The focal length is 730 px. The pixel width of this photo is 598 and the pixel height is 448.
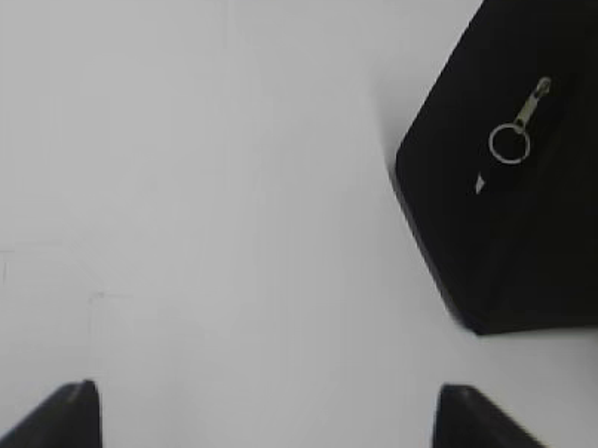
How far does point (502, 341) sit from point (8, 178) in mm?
312

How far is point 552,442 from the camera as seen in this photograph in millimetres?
377

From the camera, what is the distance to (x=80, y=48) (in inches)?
21.86

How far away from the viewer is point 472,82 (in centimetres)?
39.5

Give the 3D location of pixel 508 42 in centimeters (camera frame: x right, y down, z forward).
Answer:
(10.1, -8.8, 36.5)

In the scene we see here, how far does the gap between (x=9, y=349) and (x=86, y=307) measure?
0.148 feet

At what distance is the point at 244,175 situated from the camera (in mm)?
483

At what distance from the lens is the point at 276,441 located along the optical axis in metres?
0.352

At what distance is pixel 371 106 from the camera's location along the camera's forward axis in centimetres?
55.7

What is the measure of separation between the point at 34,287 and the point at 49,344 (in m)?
0.040

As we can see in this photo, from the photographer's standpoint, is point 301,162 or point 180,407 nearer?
point 180,407

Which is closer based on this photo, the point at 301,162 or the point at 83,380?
the point at 83,380

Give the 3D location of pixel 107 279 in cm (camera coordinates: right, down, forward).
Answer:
(-10.9, 3.2, 40.7)

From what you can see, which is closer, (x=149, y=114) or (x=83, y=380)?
(x=83, y=380)

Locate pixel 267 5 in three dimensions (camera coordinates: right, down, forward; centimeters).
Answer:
(-2.8, -19.0, 63.9)

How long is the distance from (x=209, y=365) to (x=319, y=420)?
0.063m

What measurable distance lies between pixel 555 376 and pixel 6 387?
289mm

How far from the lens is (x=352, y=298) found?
0.422 meters

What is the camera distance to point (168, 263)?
421 mm

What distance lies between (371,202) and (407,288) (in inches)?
2.87

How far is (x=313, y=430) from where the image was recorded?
14.14 inches
